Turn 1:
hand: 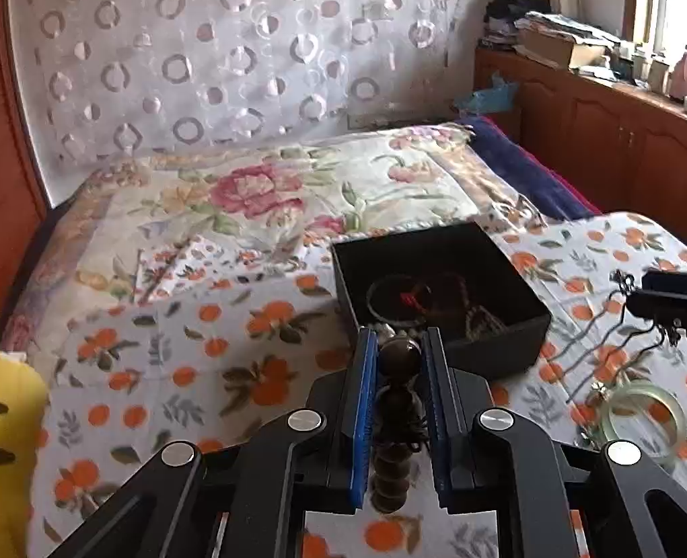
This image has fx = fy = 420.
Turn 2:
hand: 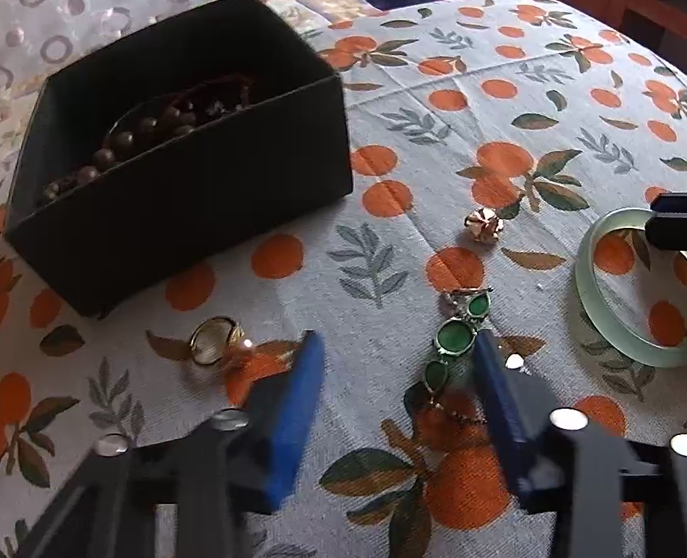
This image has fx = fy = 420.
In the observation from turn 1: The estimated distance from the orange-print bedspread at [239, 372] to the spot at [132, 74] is 1946 millimeters.
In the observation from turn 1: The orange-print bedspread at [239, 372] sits 305 millimeters from the camera.
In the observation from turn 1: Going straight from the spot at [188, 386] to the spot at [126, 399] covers 55 millimeters.
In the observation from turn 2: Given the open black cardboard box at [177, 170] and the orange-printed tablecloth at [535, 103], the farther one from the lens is the orange-printed tablecloth.
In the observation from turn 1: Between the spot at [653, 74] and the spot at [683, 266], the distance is 1508 millimeters.
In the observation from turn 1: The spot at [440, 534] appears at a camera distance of 200 millimeters.
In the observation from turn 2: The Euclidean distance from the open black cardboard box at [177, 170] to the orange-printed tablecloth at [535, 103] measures 186 millimeters.
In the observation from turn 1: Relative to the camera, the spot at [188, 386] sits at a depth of 297 millimeters.
